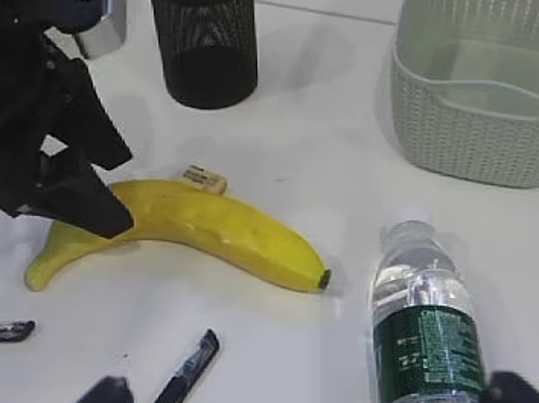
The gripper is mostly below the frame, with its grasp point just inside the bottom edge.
Operator: How far does the TCP still need to travel forward to reach the level of the curved yellow banana in inches? Leave out the unit.
Robot: 14.2
Operator: How far must I translate sideways so my jaws align with the bottle in inches?
Robot: 2.7 right
Operator: what's the forward distance to the bottle from the fingertips along the tool axis
Give it in inches. Leave out the unit.
Robot: 9.6
Operator: how far is the curved yellow banana off the gripper centerline, left or right in inches?
Robot: 2.9 left
